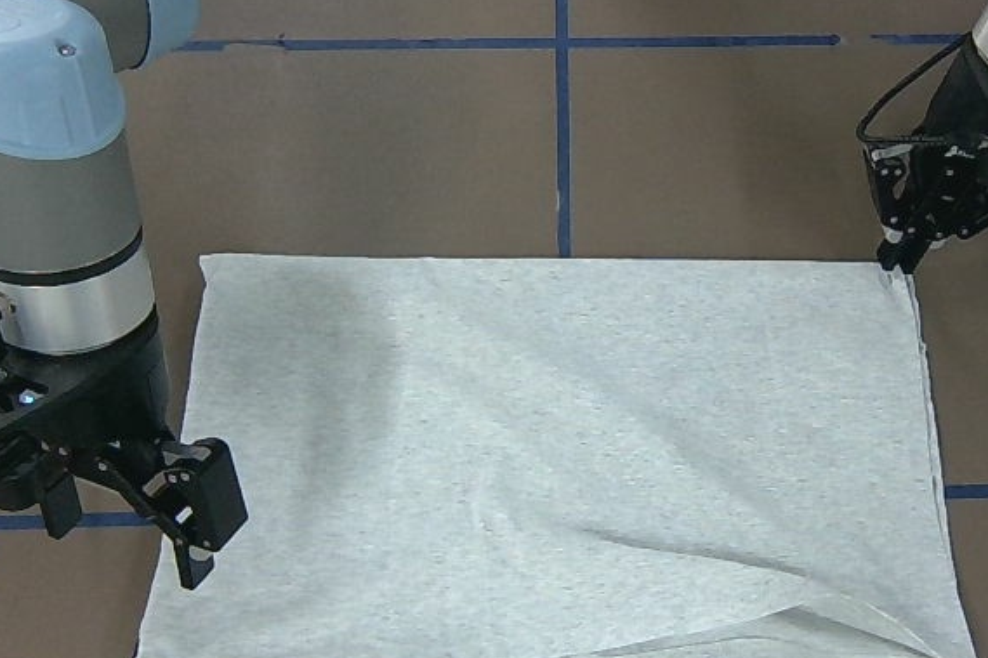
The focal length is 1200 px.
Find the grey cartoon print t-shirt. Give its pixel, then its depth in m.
(511, 521), 0.809 m
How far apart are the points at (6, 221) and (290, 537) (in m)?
0.342
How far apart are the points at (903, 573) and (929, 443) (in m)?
0.098
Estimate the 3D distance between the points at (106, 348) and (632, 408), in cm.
36.9
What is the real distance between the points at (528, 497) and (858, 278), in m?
0.295
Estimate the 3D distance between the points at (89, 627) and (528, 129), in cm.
48.1
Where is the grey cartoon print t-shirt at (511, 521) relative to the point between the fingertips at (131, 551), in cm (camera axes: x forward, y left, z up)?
11.0, -20.9, 0.1
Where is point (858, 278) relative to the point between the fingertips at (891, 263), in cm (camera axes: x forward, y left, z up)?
-0.6, 2.6, -1.2
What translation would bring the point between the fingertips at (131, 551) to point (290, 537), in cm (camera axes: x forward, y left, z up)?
10.8, -6.1, -0.9
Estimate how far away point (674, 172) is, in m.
0.955
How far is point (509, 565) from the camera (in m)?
0.809
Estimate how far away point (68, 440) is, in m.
0.595
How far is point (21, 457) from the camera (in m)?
0.532
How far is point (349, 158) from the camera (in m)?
0.944
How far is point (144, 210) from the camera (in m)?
0.915
